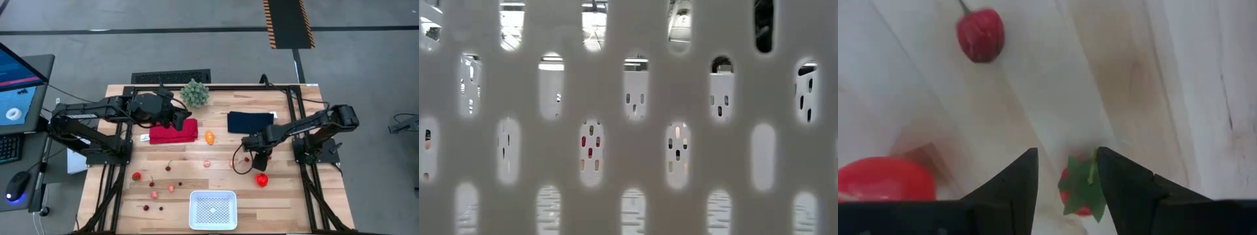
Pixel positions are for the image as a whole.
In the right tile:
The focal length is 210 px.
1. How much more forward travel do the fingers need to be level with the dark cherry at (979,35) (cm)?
around 0.6 cm
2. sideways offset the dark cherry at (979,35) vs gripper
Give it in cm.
4.1 cm left
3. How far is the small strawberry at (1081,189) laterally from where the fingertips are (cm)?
0.8 cm right
